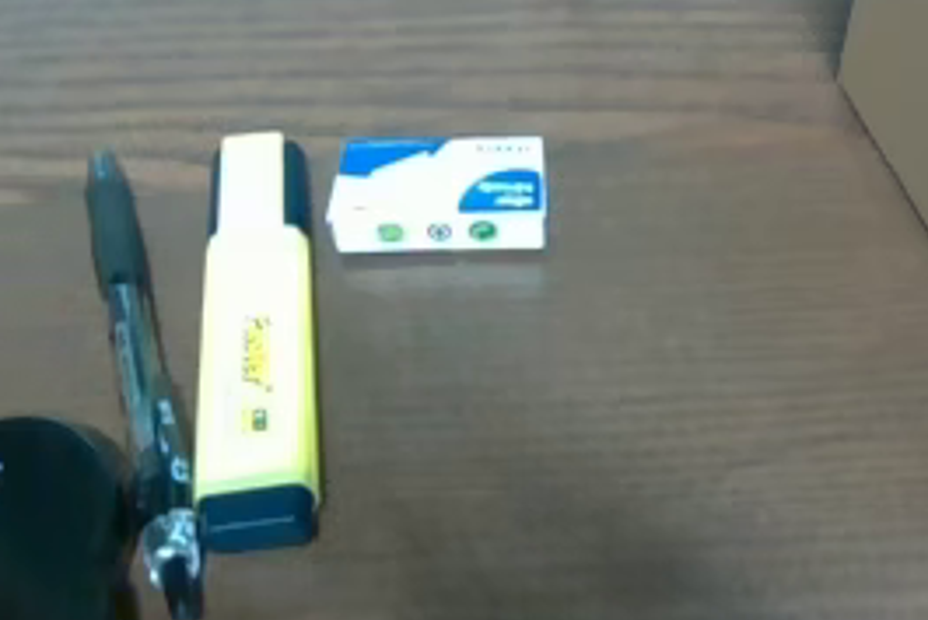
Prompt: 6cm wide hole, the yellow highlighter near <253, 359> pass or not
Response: yes

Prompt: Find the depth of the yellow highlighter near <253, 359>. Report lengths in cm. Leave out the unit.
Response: 24.9

